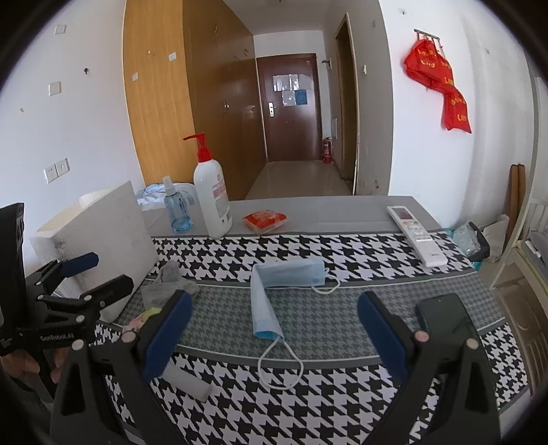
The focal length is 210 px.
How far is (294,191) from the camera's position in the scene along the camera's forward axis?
2.48 metres

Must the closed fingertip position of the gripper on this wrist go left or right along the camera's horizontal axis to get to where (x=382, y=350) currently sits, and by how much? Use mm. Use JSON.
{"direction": "right", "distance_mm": 47}

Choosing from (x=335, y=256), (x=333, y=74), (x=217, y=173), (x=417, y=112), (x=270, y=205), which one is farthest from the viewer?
(x=333, y=74)

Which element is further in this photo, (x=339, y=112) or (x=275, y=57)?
(x=275, y=57)

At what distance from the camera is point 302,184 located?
2665 millimetres

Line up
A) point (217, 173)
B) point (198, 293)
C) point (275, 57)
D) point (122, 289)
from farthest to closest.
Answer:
point (275, 57), point (217, 173), point (198, 293), point (122, 289)

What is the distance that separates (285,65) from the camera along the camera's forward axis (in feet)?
9.01

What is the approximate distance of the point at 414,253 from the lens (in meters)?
0.30

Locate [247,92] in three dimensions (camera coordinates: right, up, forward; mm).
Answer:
(-372, 1922, 2394)

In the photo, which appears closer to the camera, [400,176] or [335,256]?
[335,256]

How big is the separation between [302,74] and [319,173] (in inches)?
71.49

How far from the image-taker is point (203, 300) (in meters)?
0.27

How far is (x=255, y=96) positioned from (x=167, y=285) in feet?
11.17

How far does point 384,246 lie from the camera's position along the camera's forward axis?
1.065ft

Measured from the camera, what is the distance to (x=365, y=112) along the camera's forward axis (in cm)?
141.9

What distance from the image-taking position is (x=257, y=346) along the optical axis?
0.678 ft

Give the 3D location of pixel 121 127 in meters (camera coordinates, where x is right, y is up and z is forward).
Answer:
(-1.150, 0.793, 1.120)

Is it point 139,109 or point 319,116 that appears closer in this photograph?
point 139,109

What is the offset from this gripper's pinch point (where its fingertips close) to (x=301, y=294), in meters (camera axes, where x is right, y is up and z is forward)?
(0.034, -0.044, 0.135)

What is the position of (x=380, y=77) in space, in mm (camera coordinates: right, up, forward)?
(690, 1014, 952)

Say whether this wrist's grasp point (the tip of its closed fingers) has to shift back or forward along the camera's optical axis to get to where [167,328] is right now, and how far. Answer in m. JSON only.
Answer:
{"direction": "back", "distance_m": 0.052}

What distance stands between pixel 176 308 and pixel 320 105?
3.84 m

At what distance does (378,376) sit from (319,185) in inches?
102.74

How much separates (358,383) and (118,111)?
6.089 ft

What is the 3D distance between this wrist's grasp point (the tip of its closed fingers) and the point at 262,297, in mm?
94

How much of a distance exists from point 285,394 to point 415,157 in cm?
139.5

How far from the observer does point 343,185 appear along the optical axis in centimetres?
254.6
